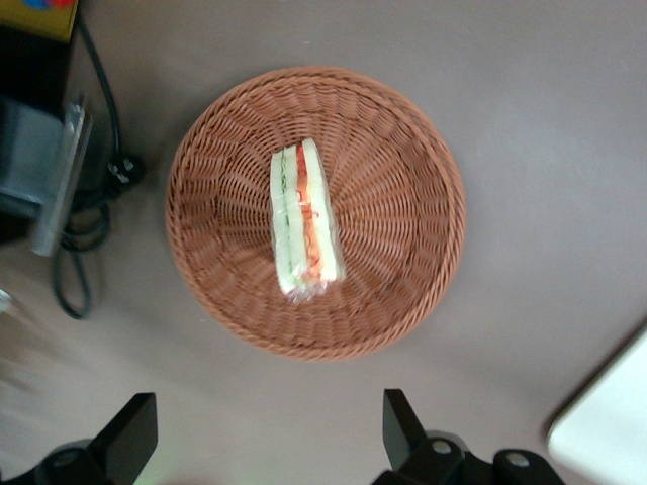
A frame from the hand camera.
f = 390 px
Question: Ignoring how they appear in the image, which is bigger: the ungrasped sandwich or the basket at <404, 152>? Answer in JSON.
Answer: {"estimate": "basket"}

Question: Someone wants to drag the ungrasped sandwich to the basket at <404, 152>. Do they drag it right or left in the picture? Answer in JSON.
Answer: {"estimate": "right"}

